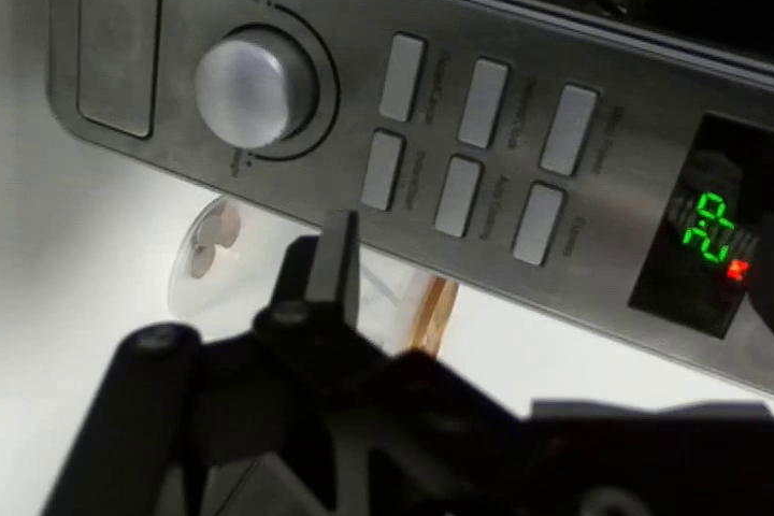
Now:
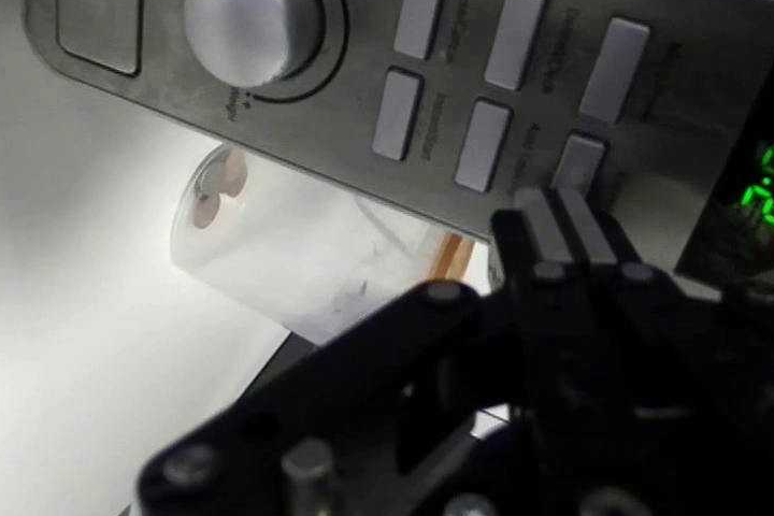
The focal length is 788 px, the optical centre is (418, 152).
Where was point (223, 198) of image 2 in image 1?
[218, 249]
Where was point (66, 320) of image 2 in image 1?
[71, 368]
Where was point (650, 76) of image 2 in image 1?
[600, 135]
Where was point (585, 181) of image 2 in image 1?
[547, 225]
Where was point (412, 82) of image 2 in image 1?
[395, 141]
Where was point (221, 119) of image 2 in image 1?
[225, 176]
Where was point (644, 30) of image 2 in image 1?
[592, 95]
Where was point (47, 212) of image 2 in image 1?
[58, 264]
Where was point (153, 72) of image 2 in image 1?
[164, 135]
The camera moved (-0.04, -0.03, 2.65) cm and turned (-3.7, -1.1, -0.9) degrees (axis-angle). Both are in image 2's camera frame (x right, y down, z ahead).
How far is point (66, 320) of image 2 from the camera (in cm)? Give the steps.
Same point in image 1: (71, 368)
Lens distortion: small
Without the rotation = (71, 368) rotated by (3.7, 1.1, 0.9) degrees = (91, 307)
Shift in x = 91 - 66 = 25 px
Pixels from centre = 91 - 418 = -327 px
Depth = (focal length * move right - pixels from centre * move ahead) / shift = (788 * (-0.04) - (-327) * 2.65) / 25 = (-31.52 - (-866.55)) / 25 = 835.03 / 25 = 33.4 cm
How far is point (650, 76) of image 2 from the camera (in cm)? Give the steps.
Same point in image 1: (600, 135)
Lens distortion: small
Without the rotation = (600, 135) rotated by (3.7, 1.1, 0.9) degrees = (617, 87)
Shift in x = 617 - 650 = -33 px
Pixels from centre = 617 - 418 = 199 px
Depth = (focal length * move right - pixels from centre * move ahead) / shift = (788 * (-0.04) - 199 * 2.65) / (-33) = (-31.52 - 527.35) / (-33) = -558.87 / (-33) = 16.9 cm
